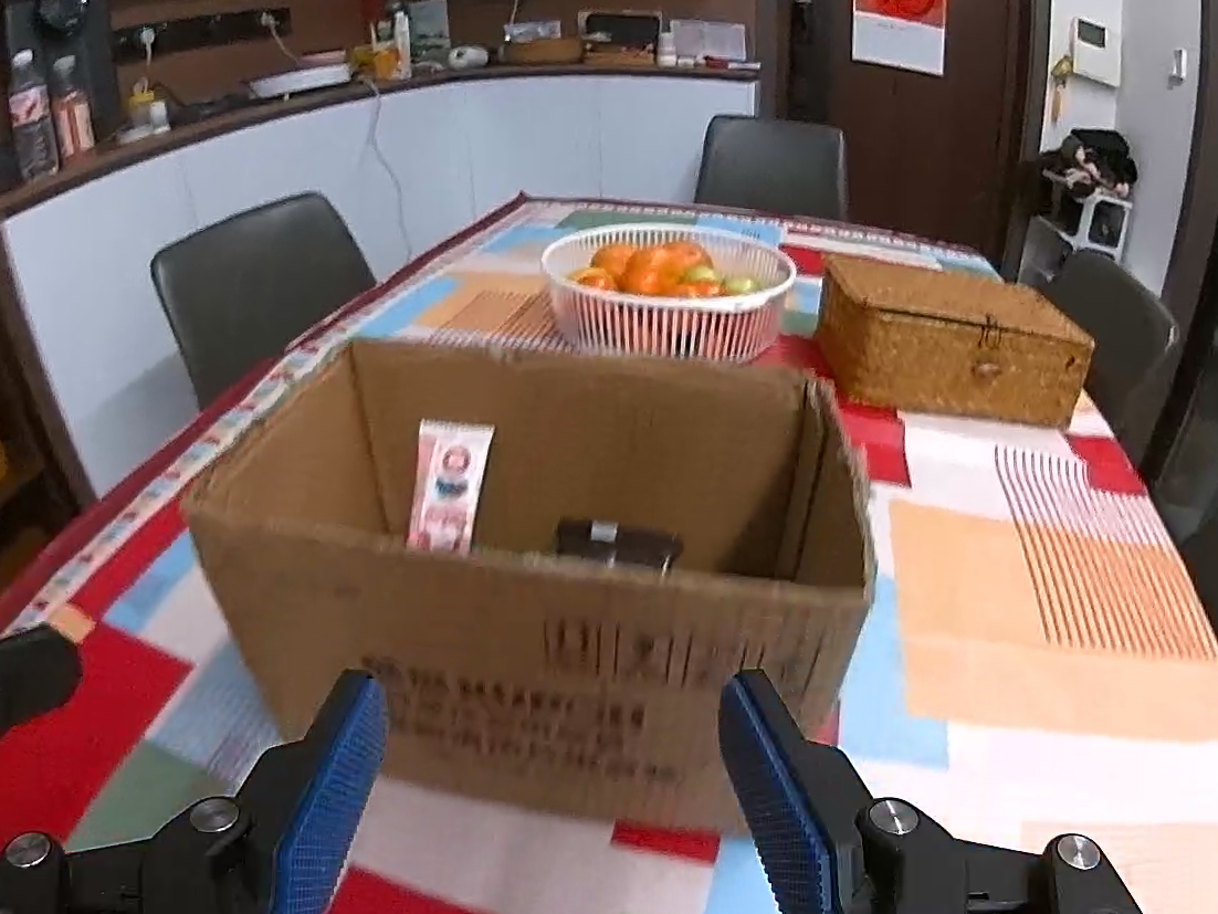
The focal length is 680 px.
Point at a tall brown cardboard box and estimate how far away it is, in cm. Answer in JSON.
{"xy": [539, 676], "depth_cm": 21.4}
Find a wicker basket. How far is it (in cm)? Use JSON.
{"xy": [951, 343], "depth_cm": 49.7}
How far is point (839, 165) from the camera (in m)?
1.473
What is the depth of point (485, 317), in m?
0.724
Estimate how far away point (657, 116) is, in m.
1.760
